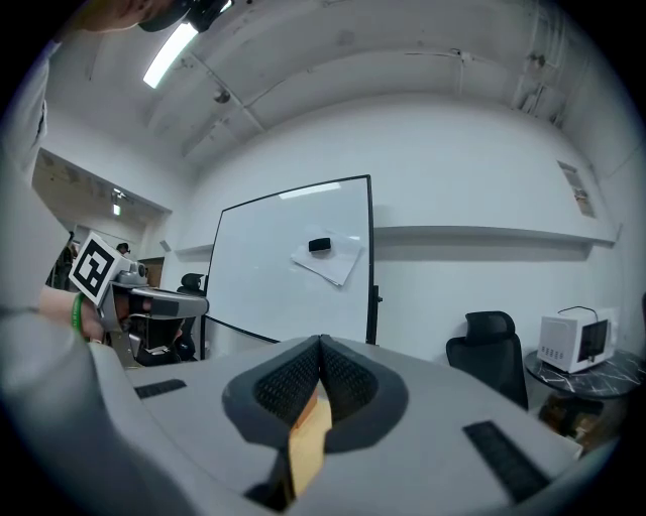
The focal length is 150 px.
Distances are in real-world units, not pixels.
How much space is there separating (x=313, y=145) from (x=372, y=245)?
1104 mm

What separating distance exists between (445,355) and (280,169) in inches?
71.53

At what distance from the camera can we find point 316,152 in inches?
43.20

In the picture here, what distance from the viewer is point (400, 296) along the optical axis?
32.04 inches

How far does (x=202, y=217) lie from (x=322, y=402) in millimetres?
2193

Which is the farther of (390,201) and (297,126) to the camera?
(297,126)

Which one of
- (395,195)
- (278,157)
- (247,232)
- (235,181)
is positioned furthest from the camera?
(235,181)

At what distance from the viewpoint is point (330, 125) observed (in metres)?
1.135

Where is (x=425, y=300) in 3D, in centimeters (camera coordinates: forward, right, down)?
(75.5, 58.9, 22.4)

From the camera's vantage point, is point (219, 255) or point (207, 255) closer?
point (219, 255)

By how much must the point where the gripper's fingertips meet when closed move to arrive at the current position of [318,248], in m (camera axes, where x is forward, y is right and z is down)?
(0.588, -0.009, -0.113)

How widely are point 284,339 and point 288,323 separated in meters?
0.088

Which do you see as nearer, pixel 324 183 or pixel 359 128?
pixel 324 183

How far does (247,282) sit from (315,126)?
1549 millimetres

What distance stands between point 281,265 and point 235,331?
902mm

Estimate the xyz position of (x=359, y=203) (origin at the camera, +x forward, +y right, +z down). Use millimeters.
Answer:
(700, 184, -285)

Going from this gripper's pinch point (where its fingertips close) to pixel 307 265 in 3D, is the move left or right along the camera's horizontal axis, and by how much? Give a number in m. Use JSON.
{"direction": "left", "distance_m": 0.063}

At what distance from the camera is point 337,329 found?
619mm

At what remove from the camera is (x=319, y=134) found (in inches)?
45.29

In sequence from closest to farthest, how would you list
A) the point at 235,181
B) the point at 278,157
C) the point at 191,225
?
the point at 278,157, the point at 235,181, the point at 191,225

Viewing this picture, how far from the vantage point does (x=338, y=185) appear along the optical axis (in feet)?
2.502

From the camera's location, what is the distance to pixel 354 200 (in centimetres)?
71.2

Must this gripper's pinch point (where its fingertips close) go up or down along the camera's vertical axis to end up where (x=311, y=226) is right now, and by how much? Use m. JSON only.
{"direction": "up", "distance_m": 0.235}

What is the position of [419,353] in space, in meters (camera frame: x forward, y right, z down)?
(0.700, 0.553, 0.521)

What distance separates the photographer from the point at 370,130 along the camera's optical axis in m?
0.960

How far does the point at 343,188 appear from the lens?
747 millimetres

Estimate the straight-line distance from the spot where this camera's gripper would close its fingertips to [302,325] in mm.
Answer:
627
